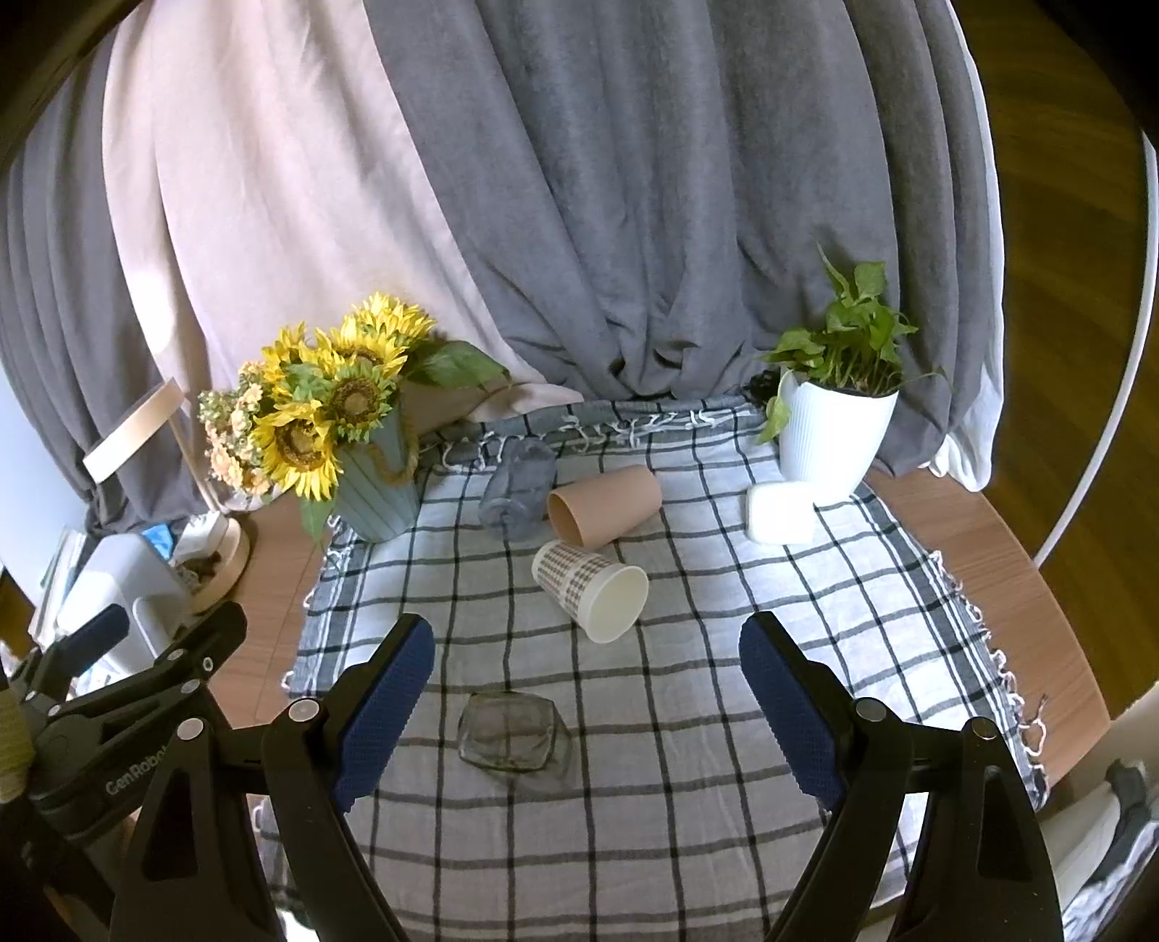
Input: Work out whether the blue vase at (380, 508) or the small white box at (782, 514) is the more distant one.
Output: The blue vase
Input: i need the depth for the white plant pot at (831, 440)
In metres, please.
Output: 0.422 metres
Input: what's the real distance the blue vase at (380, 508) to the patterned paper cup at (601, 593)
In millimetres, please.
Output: 291 millimetres
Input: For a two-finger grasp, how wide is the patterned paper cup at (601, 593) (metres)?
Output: 0.059 metres
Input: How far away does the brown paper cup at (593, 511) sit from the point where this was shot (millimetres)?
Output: 437 millimetres
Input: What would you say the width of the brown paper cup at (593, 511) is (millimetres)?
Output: 67 millimetres
